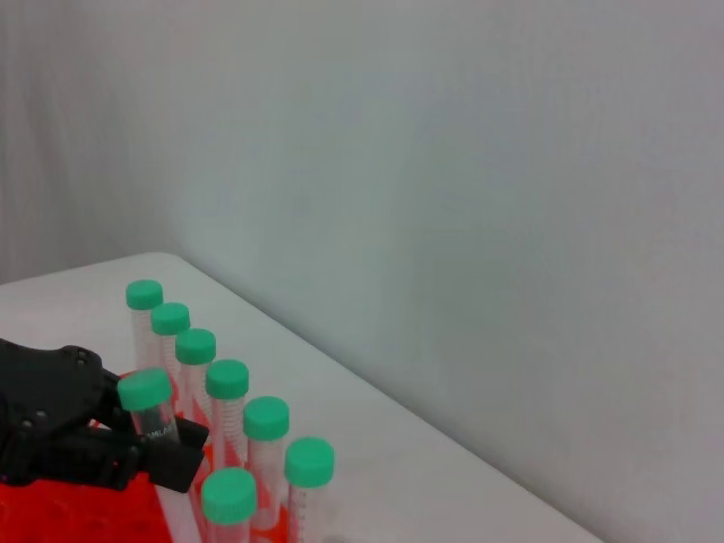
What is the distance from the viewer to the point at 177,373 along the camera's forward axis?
39.4cm

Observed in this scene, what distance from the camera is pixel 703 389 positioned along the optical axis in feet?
1.11

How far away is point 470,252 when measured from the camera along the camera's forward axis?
0.42 m

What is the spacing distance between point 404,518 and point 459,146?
0.22m

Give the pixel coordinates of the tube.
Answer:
[148, 398]

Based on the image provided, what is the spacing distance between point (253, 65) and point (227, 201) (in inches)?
5.02

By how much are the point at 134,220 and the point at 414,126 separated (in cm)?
41.8

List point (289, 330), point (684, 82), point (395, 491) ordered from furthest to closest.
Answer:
1. point (289, 330)
2. point (395, 491)
3. point (684, 82)

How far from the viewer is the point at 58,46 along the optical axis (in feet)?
2.47

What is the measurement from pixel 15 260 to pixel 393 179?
0.80 metres

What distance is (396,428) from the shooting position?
0.47m

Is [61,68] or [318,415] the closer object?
[318,415]

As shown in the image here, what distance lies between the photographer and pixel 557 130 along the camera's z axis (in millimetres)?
360

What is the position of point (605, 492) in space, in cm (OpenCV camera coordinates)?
(13.5, 12.6, 39.7)

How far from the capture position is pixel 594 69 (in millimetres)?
338

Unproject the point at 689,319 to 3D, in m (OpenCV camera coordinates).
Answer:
(0.155, 0.022, 0.334)

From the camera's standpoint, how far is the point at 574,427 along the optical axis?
1.314 ft

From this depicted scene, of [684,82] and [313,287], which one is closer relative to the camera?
[684,82]
